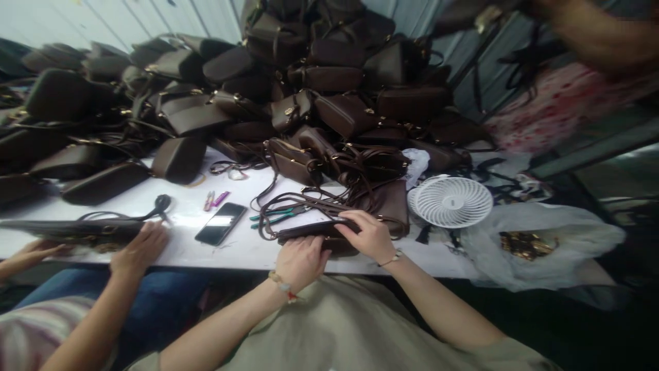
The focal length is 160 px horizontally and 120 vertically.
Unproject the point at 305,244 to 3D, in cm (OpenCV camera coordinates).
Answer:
(-3.4, 15.5, 32.4)

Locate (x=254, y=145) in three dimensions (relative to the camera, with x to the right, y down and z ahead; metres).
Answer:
(-0.275, -0.216, 0.660)

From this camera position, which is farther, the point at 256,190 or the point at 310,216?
the point at 256,190

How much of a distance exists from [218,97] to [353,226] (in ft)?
2.44

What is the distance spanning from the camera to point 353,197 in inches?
20.39

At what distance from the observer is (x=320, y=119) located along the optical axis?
23.56 inches

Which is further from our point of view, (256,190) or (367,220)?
(256,190)

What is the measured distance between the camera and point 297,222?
50.2 centimetres

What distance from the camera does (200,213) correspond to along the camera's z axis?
52.4 centimetres

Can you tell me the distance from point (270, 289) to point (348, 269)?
239mm

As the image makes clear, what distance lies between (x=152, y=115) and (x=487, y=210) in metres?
1.12

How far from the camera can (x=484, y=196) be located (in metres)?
0.38

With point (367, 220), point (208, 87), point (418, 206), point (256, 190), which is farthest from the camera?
point (208, 87)

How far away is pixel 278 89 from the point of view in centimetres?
76.3

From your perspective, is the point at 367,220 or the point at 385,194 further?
the point at 385,194

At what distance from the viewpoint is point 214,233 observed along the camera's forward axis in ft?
1.56

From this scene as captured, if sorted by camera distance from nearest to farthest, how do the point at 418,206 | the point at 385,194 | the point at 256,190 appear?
the point at 418,206 → the point at 385,194 → the point at 256,190

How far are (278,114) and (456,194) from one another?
0.66 metres

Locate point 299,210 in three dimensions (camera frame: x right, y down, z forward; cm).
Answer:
(-7.2, 10.3, 52.3)

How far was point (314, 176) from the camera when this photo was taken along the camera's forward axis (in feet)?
1.74

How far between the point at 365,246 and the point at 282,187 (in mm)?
391

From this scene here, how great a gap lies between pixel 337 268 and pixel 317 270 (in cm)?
15.9

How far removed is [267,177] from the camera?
630 millimetres
